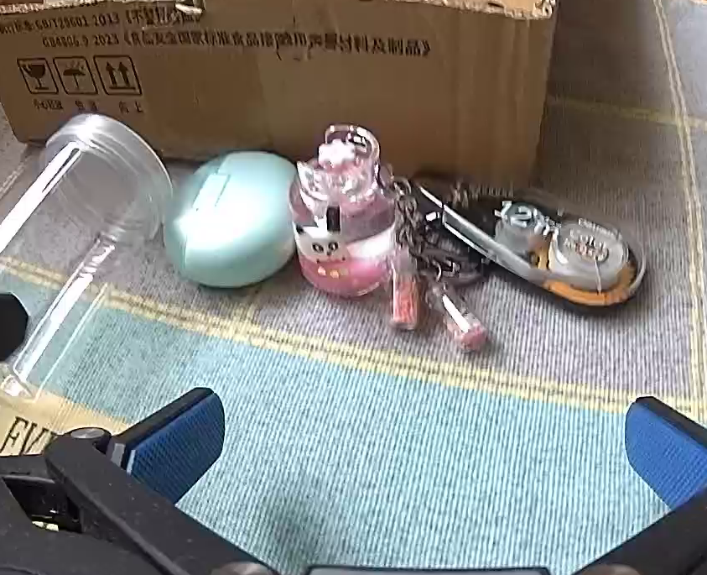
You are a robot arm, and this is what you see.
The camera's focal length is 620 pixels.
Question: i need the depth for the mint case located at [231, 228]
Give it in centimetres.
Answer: 20.4 centimetres.

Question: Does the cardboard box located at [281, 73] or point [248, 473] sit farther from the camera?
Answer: the cardboard box located at [281, 73]

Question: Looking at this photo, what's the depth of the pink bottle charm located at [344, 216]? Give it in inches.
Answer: It's roughly 7.2 inches from the lens.

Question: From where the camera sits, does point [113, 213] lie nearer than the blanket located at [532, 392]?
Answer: no

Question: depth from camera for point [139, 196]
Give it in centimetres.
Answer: 21.4 centimetres from the camera.

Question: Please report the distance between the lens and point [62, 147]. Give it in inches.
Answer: It's about 8.0 inches away.

